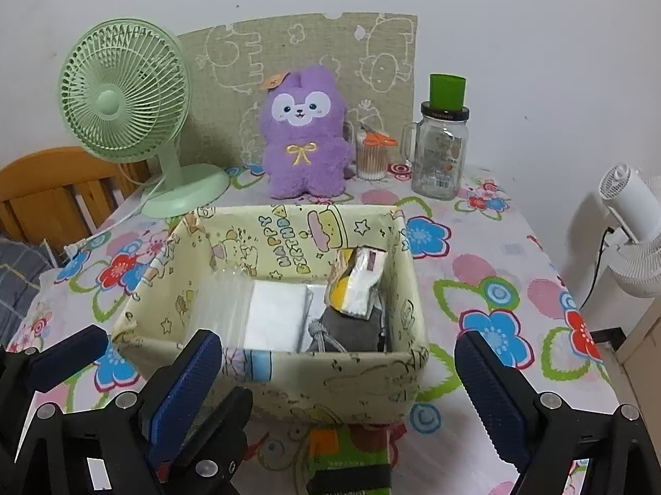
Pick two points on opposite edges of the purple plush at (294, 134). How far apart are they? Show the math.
Actual size ≈ 12.3 cm
Endpoints: (263, 137), (343, 130)
Size in pixels = √((343 − 263)² + (137 − 130)²) = 80 px
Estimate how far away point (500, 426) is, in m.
0.07
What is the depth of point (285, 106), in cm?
44.5
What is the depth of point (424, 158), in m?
0.44
